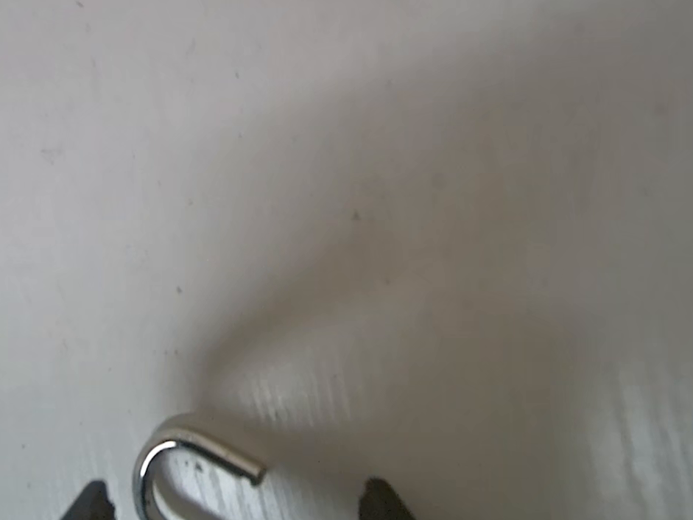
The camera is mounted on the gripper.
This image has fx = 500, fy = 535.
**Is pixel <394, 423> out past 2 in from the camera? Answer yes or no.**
yes

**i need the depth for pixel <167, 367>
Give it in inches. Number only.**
4

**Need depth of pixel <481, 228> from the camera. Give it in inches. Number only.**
4

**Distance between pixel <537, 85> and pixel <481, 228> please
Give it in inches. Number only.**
1

